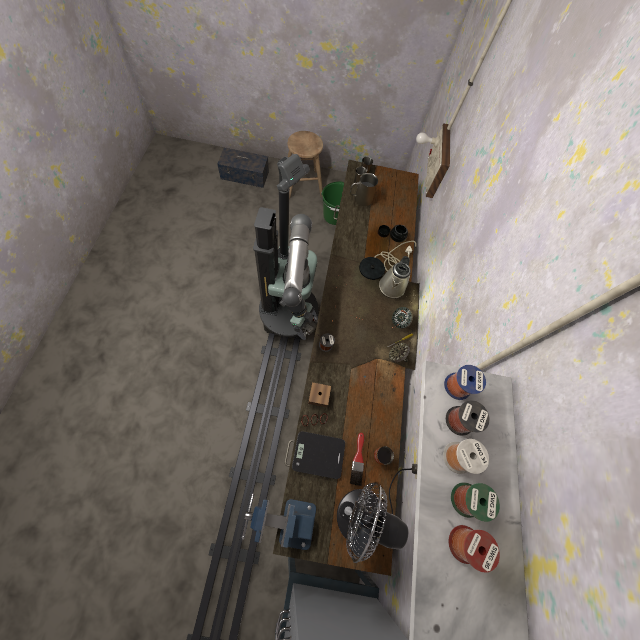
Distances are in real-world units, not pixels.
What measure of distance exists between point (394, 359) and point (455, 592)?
1080mm

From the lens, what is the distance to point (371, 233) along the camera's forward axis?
210.6cm

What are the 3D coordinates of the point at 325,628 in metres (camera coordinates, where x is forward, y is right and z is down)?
(1.175, 0.019, 1.049)

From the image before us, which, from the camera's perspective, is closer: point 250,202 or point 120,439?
point 120,439

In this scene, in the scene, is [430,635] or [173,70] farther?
[173,70]

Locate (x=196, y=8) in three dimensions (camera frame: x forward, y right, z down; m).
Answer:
(2.338, -0.836, -2.109)

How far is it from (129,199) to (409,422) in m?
2.882

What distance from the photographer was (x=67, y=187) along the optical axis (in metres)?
2.374

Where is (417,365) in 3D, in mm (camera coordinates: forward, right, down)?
(1737, 490, 229)

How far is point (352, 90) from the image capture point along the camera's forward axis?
264.6cm

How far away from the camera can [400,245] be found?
208.4 cm

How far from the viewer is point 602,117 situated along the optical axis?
2.570 ft

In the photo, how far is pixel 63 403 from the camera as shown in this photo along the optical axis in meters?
2.254

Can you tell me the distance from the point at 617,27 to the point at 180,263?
2674 mm

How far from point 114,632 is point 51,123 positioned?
2.948 meters

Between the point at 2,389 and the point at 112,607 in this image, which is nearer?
the point at 112,607

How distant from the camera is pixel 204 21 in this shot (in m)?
2.399

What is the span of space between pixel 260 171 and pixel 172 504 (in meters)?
2.605

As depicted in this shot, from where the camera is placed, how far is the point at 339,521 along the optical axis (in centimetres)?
144.7

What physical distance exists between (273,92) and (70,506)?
10.500 ft

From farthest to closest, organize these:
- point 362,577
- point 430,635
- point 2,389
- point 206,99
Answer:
point 206,99
point 2,389
point 362,577
point 430,635

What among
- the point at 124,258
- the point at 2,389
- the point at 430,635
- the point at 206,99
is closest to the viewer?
the point at 430,635

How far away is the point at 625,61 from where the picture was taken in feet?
2.452
